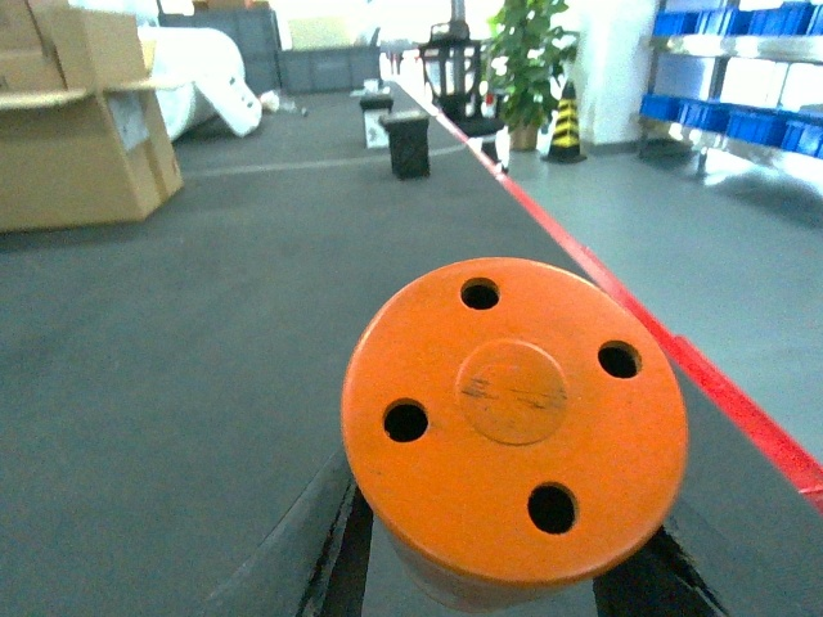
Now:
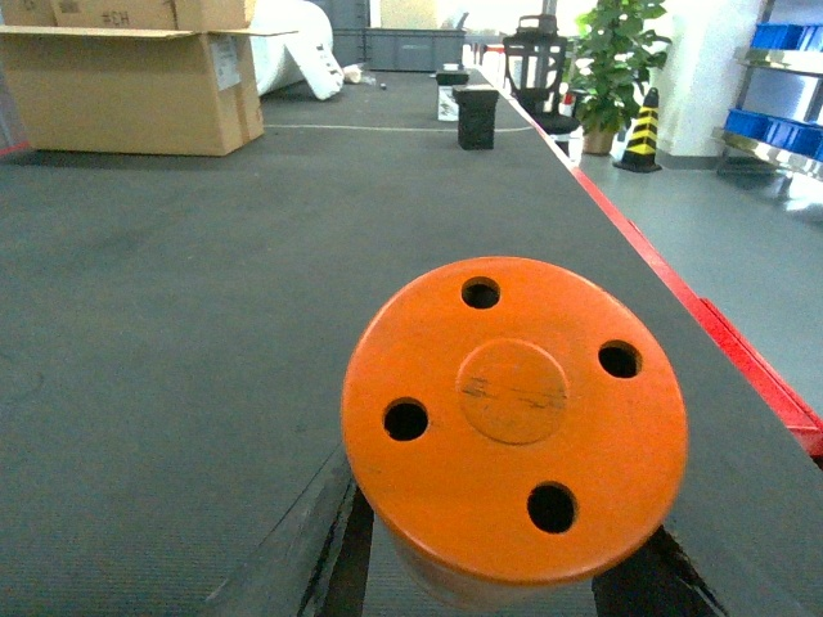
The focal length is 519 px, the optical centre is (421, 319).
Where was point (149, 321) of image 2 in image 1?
[77, 466]
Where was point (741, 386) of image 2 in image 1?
[746, 445]
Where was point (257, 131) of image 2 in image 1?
[176, 185]
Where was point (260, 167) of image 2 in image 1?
[185, 230]
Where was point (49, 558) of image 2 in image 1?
out of view
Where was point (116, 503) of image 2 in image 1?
out of view
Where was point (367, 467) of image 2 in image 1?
moved
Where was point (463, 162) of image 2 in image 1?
[402, 196]
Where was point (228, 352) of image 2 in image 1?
[178, 497]
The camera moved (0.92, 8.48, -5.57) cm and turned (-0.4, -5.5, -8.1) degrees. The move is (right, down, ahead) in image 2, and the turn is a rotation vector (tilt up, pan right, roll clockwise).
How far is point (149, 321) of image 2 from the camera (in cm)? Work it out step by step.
Match in image 1: (77, 466)
Lens distortion: small
With the camera's turn undone = (77, 466) rotated by (0.4, 5.5, 8.1) degrees = (129, 410)
Parallax in y = 410 - 321 = 89 px
Pixels from centre = 410 - 319 = 91 px
Depth = (focal length × move down - pixels from centre × move ahead) / parallax = (519 × 8.48 - 91 × (-5.57)) / 89 = (4401.12 - (-506.87)) / 89 = 4907.99 / 89 = 55.1 cm
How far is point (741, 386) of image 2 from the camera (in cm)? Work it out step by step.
Match in image 1: (746, 445)
Lens distortion: small
With the camera's turn undone = (746, 445) rotated by (0.4, 5.5, 8.1) degrees = (796, 501)
Parallax in y = 501 - 386 = 115 px
Pixels from centre = 501 - 319 = 182 px
Depth = (focal length × move down - pixels from centre × move ahead) / parallax = (519 × 8.48 - 182 × (-5.57)) / 115 = (4401.12 - (-1013.74)) / 115 = 5414.86 / 115 = 47.1 cm
